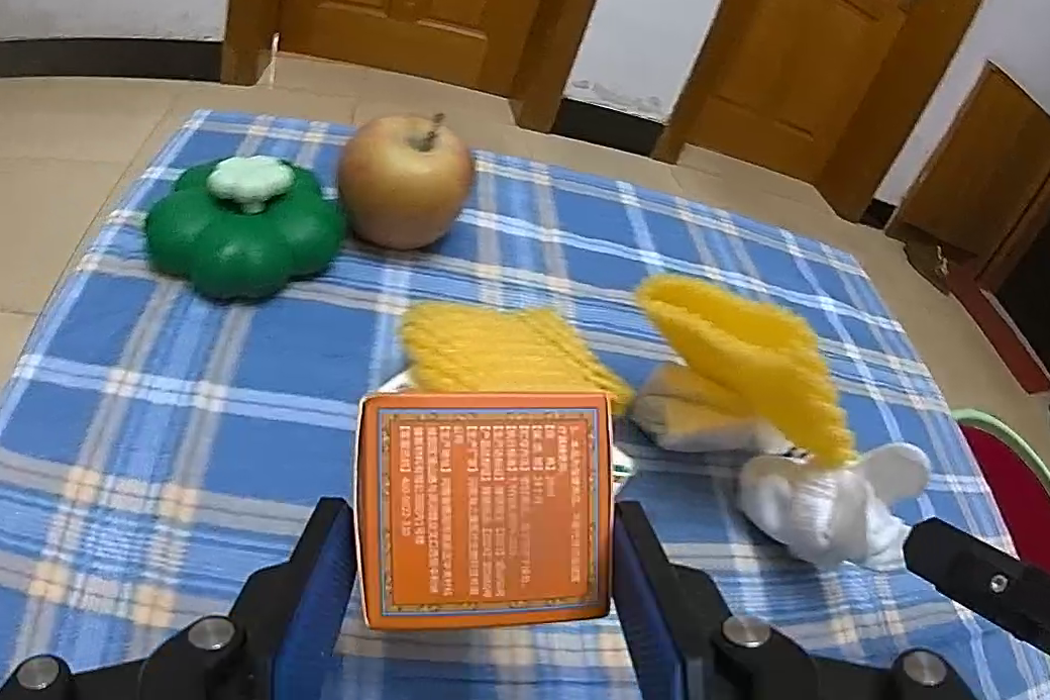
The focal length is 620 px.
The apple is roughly 6.5 centimeters across.
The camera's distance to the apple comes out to 27.6 centimeters.
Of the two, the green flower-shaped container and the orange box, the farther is the green flower-shaped container.
